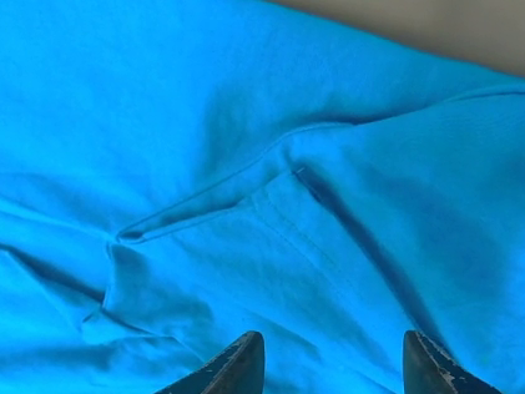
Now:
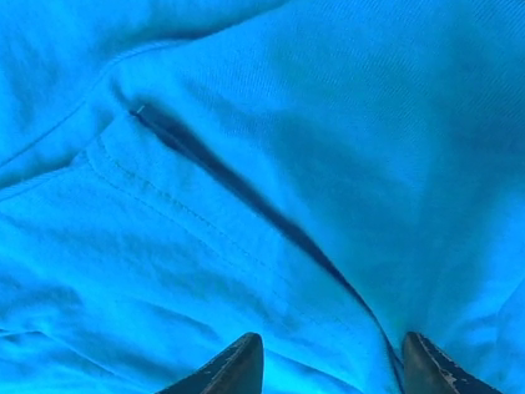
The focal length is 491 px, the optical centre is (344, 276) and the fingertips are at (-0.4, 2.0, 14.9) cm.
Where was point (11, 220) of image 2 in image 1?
[183, 244]
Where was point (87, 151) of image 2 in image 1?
[253, 197]
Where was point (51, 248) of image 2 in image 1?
[207, 270]
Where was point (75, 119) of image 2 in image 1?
[248, 172]
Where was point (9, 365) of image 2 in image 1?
[144, 363]
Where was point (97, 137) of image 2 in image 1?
[262, 187]
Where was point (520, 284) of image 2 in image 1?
out of view
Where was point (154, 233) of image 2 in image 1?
[287, 265]
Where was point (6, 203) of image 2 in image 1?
[184, 231]
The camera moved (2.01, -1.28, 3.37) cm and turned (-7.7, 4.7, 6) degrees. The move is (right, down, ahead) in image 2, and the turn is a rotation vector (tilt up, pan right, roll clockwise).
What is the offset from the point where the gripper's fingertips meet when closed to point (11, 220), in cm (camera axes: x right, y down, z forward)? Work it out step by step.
In image 1: (183, 244)
Lens distortion: small
Without the rotation = (183, 244) rotated by (7.7, -4.7, -6) degrees = (128, 195)
Shift in x = 128 - 11 = 117 px
Pixels from centre = 128 - 344 = -216 px
Depth = (focal length * move right - pixels from centre * move ahead) / shift = (491 * 2.01 - (-216) * 3.37) / 117 = (986.91 - (-727.92)) / 117 = 1714.83 / 117 = 14.7 cm
Right of the camera = (x - centre x) * depth / focal length = (11 - 344) * 14.7 / 491 = -10.0 cm
Down from the camera = (y - centre y) * depth / focal length = (220 - 276) * 14.7 / 491 = -1.7 cm
Offset = (right, down, depth) - fingertips = (-10.0, -1.7, 14.7) - (-0.4, 2.0, 14.9) = (-9.6, -3.7, -0.2) cm
Would closing now pinch that exact spot? no
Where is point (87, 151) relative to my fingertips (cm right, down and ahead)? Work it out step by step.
In image 1: (253, 197)
Lens distortion: small
Without the rotation = (253, 197) rotated by (7.7, -4.7, -6) degrees = (195, 138)
Shift in x = 195 - 87 = 108 px
Pixels from centre = 195 - 344 = -149 px
Depth = (focal length * move right - pixels from centre * move ahead) / shift = (491 * 2.01 - (-149) * 3.37) / 108 = (986.91 - (-502.13)) / 108 = 1489.04 / 108 = 13.8 cm
Right of the camera = (x - centre x) * depth / focal length = (87 - 344) * 13.8 / 491 = -7.2 cm
Down from the camera = (y - centre y) * depth / focal length = (151 - 276) * 13.8 / 491 = -3.5 cm
Offset = (right, down, depth) - fingertips = (-7.2, -3.5, 13.8) - (-0.4, 2.0, 14.9) = (-6.8, -5.5, -1.1) cm
Would closing now pinch that exact spot? no
